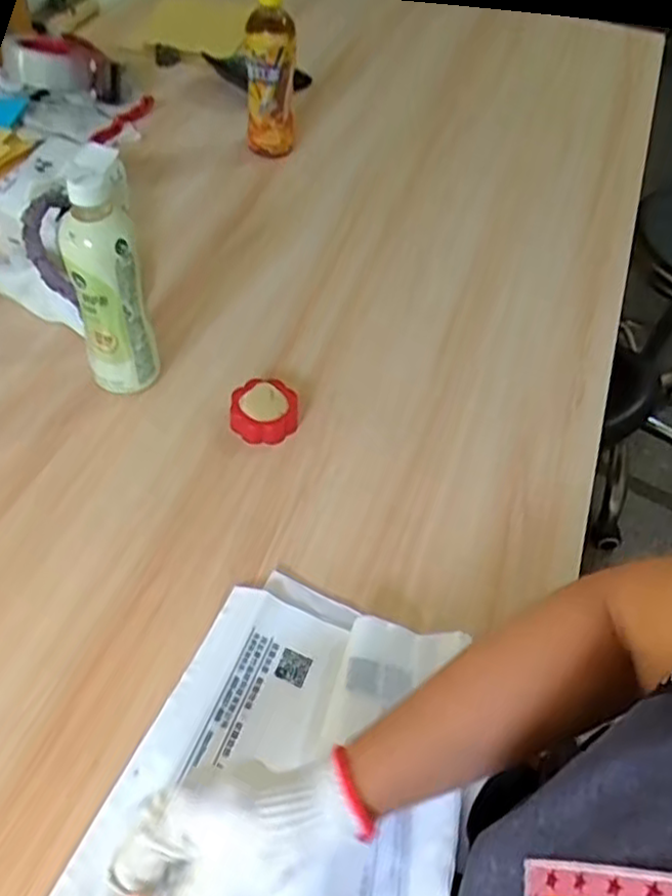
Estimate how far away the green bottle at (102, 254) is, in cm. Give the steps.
Edge pixels: (94, 145), (140, 392)
Real size: about 22.2 cm
Size in pixels = sqrt((140 - 94)^2 + (392 - 145)^2) = 251 px
Focal length: about 710 px
Distance from the camera = focal length * real size / size in pixels = 710 * 22.2 / 251 = 62.8 cm
